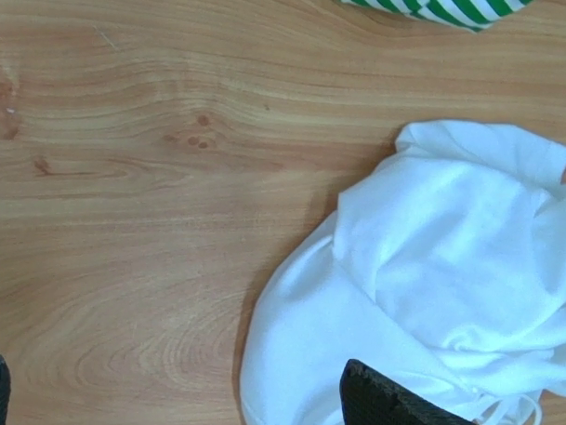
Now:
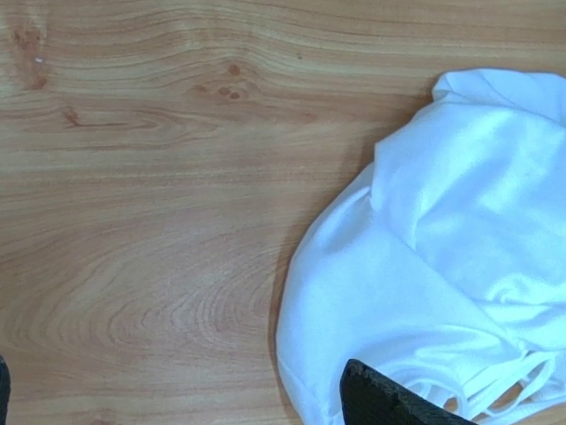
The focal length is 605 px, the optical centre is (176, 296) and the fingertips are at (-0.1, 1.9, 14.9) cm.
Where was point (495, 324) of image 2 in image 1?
[449, 371]
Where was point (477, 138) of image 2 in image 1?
[436, 190]
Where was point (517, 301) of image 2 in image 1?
[470, 349]
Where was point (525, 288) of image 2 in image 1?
[478, 337]
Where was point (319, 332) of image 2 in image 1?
[280, 375]
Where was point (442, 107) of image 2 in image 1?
[403, 160]
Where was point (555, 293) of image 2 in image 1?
[506, 342]
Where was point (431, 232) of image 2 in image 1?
[390, 281]
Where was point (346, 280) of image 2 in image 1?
[307, 326]
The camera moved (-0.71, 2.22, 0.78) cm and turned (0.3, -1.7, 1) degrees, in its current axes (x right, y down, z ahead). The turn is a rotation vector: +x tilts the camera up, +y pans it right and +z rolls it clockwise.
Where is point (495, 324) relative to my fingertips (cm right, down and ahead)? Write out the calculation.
In image 1: (449, 371)
Lens distortion: small
With the camera's turn undone = (449, 371) rotated by (-0.3, 1.7, -1) degrees = (472, 370)
Shift in y = 370 − 324 = 46 px
Pixels from centre = 370 − 296 = 74 px
Depth = (focal length × move down − pixels from centre × move ahead) / shift = (605 × 2.22 − 74 × 0.78) / 46 = (1343.1 − 57.72) / 46 = 1285.38 / 46 = 27.9 cm
Right of the camera = (x − centre x) × depth / focal length = (495 − 176) × 27.9 / 605 = 14.7 cm
Down from the camera = (y − centre y) × depth / focal length = (324 − 296) × 27.9 / 605 = 1.3 cm
Offset = (right, down, depth) − fingertips = (14.7, 1.3, 27.9) − (-0.1, 1.9, 14.9) = (14.8, -0.6, 13.0) cm
Would the fingertips close on that exact spot? no
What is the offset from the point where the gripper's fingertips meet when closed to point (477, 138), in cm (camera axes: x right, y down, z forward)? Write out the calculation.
In image 1: (436, 190)
Lens distortion: small
With the camera's turn undone = (436, 190) rotated by (-0.3, 1.7, -1) degrees = (455, 187)
Shift in y = 187 − 138 = 49 px
Pixels from centre = 187 − 296 = -109 px
Depth = (focal length × move down − pixels from centre × move ahead) / shift = (605 × 2.22 − (-109) × 0.78) / 49 = (1343.1 − (-85.02)) / 49 = 1428.12 / 49 = 29.1 cm
Right of the camera = (x − centre x) × depth / focal length = (477 − 176) × 29.1 / 605 = 14.5 cm
Down from the camera = (y − centre y) × depth / focal length = (138 − 296) × 29.1 / 605 = -7.6 cm
Offset = (right, down, depth) − fingertips = (14.5, -7.6, 29.1) − (-0.1, 1.9, 14.9) = (14.6, -9.5, 14.2) cm
Would the fingertips close on that exact spot? no
